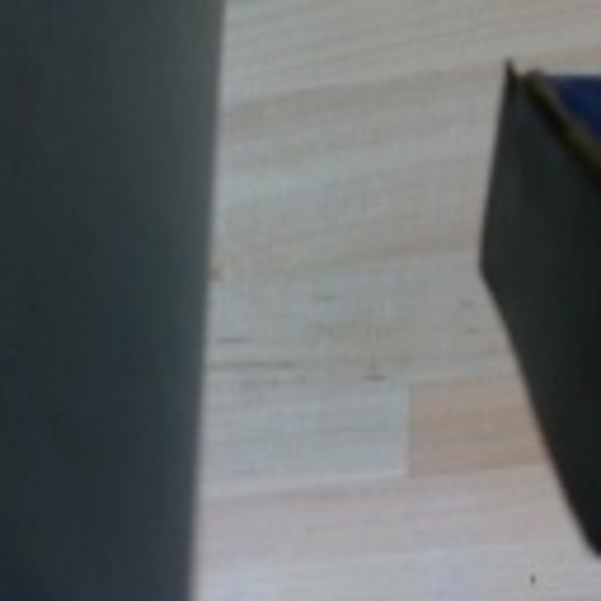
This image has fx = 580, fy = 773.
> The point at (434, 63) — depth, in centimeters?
11.8 centimeters, roughly.
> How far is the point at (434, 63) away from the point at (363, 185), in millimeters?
Around 25 millimeters, point to point.
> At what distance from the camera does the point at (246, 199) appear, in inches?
Somewhere near 5.3 inches.
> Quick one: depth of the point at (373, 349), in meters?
Close to 0.160 meters.
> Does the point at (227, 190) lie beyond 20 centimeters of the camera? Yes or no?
No.
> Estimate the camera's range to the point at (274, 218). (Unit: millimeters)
Depth: 137 millimeters.
